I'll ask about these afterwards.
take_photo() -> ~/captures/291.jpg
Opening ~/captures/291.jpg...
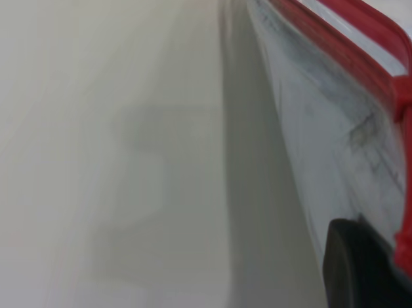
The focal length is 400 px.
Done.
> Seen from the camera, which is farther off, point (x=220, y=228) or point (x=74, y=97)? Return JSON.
{"value": "point (x=74, y=97)"}
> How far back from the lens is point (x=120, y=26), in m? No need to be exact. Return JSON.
{"value_m": 0.32}
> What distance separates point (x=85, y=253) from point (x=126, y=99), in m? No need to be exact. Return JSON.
{"value_m": 0.11}
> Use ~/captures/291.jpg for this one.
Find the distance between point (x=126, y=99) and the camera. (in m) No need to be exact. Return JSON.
{"value_m": 0.29}
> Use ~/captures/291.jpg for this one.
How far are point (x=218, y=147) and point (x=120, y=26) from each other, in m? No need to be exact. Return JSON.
{"value_m": 0.13}
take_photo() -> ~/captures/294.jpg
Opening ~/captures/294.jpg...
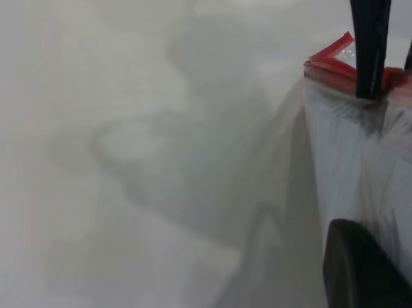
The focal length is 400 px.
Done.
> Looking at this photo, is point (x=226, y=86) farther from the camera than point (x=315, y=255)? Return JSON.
{"value": true}
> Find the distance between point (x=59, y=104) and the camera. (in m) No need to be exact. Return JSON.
{"value_m": 0.30}
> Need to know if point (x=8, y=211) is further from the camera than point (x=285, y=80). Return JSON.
{"value": false}
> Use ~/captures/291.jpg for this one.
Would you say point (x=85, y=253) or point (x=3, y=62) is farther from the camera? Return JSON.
{"value": "point (x=3, y=62)"}
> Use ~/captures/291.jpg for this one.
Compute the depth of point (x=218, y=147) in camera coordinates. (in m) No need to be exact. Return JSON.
{"value_m": 0.27}
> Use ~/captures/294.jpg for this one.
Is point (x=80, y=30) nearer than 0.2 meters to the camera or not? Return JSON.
{"value": false}
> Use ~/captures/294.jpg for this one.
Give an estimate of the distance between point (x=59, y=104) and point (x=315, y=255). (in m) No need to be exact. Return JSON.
{"value_m": 0.21}
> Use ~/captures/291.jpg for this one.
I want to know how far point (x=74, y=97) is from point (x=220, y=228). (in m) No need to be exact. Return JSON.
{"value_m": 0.14}
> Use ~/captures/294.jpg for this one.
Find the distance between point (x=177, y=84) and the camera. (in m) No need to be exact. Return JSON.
{"value_m": 0.33}
